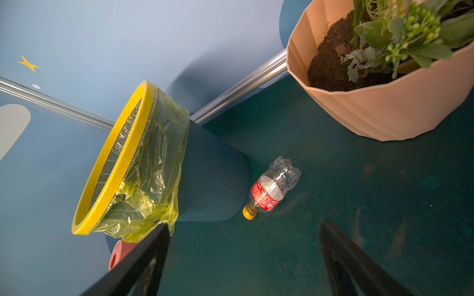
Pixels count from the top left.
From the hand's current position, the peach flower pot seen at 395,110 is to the right.
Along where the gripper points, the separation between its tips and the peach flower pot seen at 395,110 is 4 in.
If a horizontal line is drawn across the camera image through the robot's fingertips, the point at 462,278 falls below it.
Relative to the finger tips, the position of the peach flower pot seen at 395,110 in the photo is higher.
